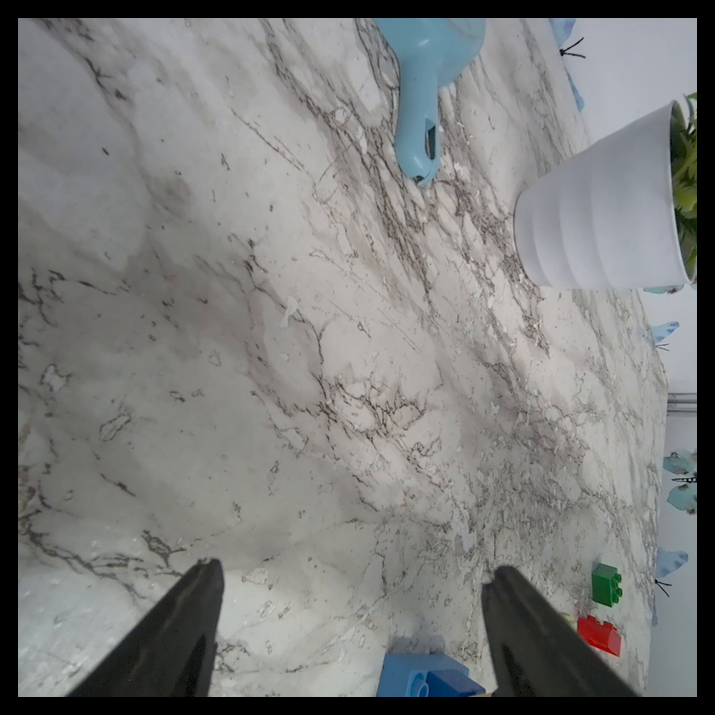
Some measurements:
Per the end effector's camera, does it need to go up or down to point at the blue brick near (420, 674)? down
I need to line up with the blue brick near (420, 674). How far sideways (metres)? right: 0.039
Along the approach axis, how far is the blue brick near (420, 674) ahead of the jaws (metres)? 0.052
